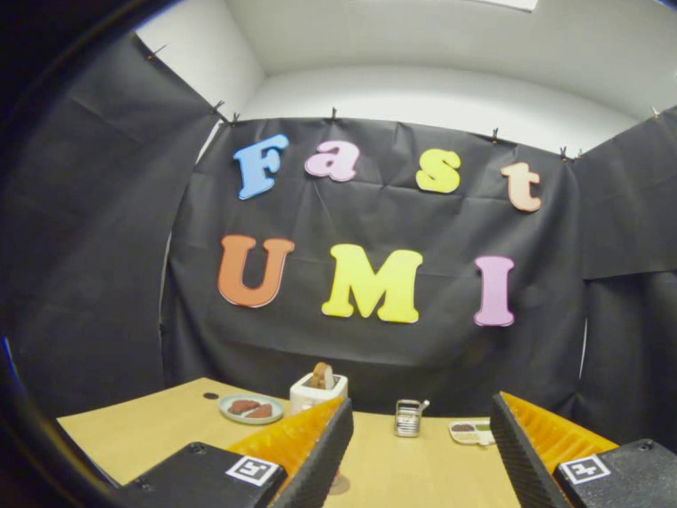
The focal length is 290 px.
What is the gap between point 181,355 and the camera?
109.9 centimetres

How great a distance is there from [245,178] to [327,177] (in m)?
0.436

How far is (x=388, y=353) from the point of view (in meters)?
0.922

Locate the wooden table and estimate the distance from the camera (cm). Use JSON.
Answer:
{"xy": [412, 499], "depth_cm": 32.0}

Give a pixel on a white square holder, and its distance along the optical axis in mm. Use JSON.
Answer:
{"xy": [312, 396], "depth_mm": 609}

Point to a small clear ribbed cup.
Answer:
[408,418]

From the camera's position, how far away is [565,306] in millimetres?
840

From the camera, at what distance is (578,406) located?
0.668 m

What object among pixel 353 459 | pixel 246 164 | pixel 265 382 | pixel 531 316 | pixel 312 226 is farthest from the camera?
pixel 246 164

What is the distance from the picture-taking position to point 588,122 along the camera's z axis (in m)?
1.357

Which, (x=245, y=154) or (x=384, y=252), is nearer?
(x=384, y=252)

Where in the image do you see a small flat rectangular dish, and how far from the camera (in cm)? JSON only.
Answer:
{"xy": [468, 432], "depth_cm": 58.9}

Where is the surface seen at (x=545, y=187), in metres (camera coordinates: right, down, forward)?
(0.890, -0.380, 1.039)

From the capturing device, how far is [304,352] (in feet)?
3.225

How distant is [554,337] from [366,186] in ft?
3.382

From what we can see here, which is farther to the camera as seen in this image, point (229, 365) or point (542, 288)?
point (229, 365)

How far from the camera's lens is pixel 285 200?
126.2 centimetres

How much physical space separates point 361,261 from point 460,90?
62.97 inches

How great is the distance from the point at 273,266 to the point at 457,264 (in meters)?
0.706

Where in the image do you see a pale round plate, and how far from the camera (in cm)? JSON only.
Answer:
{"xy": [250, 408], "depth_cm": 73.5}

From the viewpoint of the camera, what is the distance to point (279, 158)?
1.375 m

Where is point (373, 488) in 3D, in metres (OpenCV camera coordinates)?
(0.022, 0.467, 0.350)
